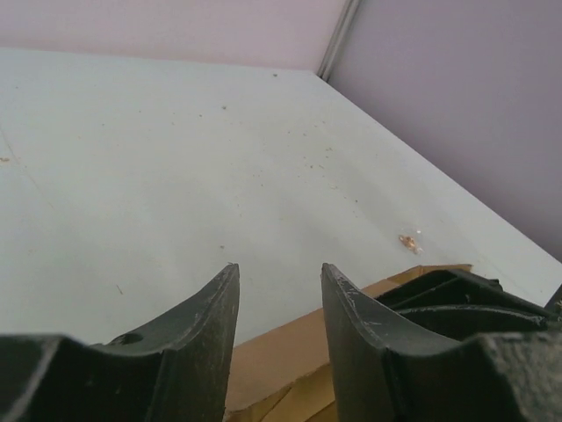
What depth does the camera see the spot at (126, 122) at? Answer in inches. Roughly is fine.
17 in
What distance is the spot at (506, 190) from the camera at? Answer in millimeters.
670 mm
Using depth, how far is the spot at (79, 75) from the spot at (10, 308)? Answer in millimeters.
366 mm
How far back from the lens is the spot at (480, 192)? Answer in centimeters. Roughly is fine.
70 cm
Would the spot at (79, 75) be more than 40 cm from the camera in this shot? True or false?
true
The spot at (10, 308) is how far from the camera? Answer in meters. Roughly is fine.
0.24 m
